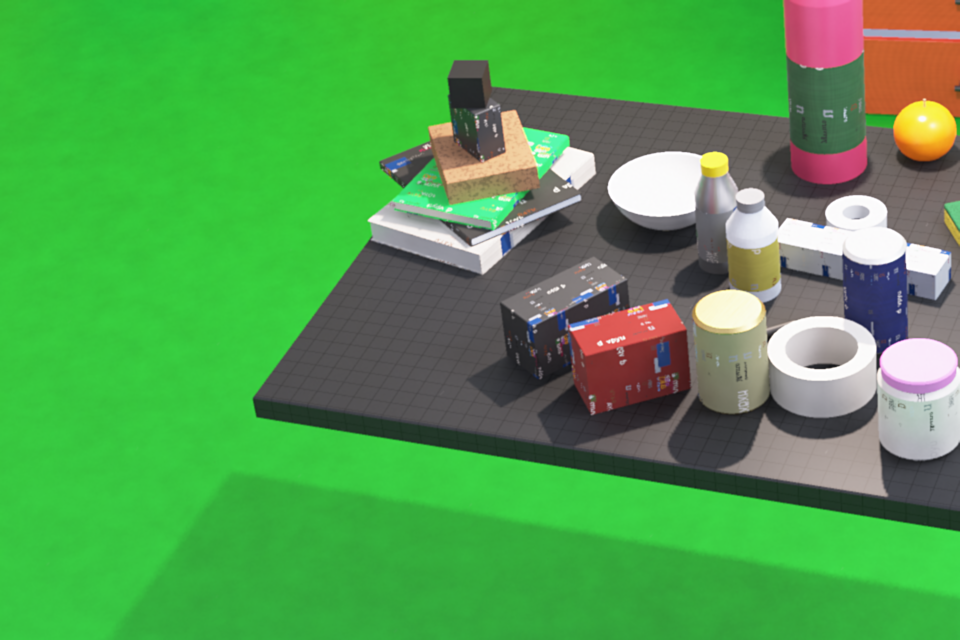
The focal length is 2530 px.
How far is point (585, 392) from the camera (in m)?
2.63
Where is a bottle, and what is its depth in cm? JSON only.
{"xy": [753, 247], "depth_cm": 272.0}
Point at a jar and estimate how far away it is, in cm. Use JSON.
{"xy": [919, 399], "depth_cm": 246.3}
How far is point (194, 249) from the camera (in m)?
4.45
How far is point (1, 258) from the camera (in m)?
4.50
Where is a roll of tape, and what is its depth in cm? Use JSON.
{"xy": [856, 210], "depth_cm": 286.8}
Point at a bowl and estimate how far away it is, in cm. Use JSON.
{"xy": [658, 190], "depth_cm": 295.2}
